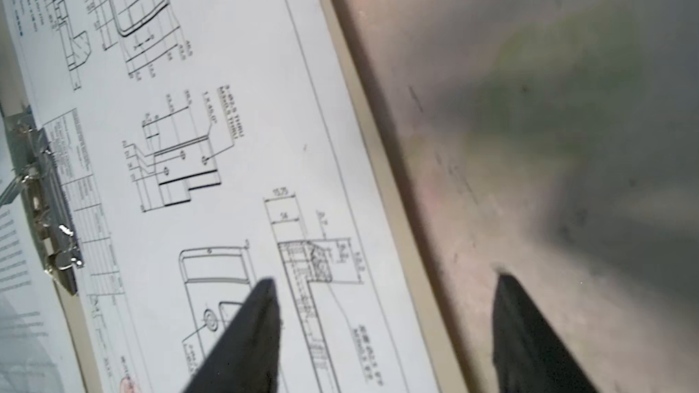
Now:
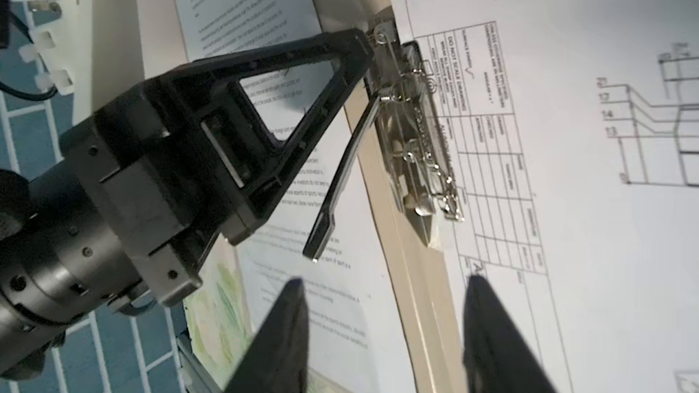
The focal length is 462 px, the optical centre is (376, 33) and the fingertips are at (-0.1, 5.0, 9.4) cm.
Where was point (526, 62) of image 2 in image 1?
[93, 135]
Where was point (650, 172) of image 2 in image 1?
[151, 201]
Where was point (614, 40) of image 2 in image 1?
[125, 115]
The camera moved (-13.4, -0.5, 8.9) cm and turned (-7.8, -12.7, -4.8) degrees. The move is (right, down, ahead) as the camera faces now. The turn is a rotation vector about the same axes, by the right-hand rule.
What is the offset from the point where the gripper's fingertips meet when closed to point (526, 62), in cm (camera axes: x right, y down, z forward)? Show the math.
Same point in image 1: (93, 135)
Lens distortion: small
With the camera's turn undone = (93, 135) rotated by (7.8, 12.7, 4.8) degrees = (218, 46)
Disparity in x = 218 - 526 = -308 px
Pixels from centre = 218 - 376 = -158 px
Depth = (focal length * move right - pixels from centre * move ahead) / disparity = (462 * (-13.4) - (-158) * 8.9) / (-308) = (-6190.8 - (-1406.2)) / (-308) = -4784.6 / (-308) = 15.5 cm
Right of the camera = (x - centre x) * depth / focal length = (526 - 376) * 15.5 / 462 = 5.0 cm
Down from the camera = (y - centre y) * depth / focal length = (62 - 33) * 15.5 / 462 = 1.0 cm
From the fingertips = (right, down, depth) - fingertips = (5.0, 1.0, 15.5) - (-0.1, 5.0, 9.4) = (5.1, -4.0, 6.1) cm
Is that point where the fingertips would close? no
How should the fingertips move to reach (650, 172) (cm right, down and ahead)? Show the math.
Same point in image 1: (151, 201)
Lens distortion: small
With the camera's turn undone = (151, 201) rotated by (7.8, 12.7, 4.8) degrees = (263, 110)
Disparity in x = 263 - 650 = -387 px
Pixels from centre = 263 - 376 = -113 px
Depth = (focal length * move right - pixels from centre * move ahead) / disparity = (462 * (-13.4) - (-113) * 8.9) / (-387) = (-6190.8 - (-1005.7)) / (-387) = -5185.1 / (-387) = 13.4 cm
Right of the camera ≈ 7.9 cm
Down from the camera ≈ 3.7 cm
From the fingertips = (right, down, depth) - fingertips = (7.9, 3.7, 13.4) - (-0.1, 5.0, 9.4) = (8.0, -1.3, 4.0) cm
Is that point where the fingertips would close? no
